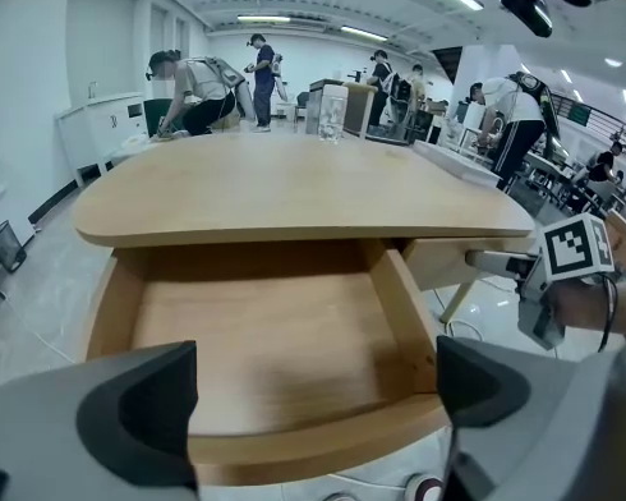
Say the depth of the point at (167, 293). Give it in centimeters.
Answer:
21.5 cm
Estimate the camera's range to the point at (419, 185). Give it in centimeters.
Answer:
30.0 cm
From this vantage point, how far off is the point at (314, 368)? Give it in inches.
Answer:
7.2 in
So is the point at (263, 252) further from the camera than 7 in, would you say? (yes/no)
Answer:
Yes
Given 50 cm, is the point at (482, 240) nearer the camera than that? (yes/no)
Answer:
Yes
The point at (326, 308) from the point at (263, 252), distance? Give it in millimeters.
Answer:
123 mm
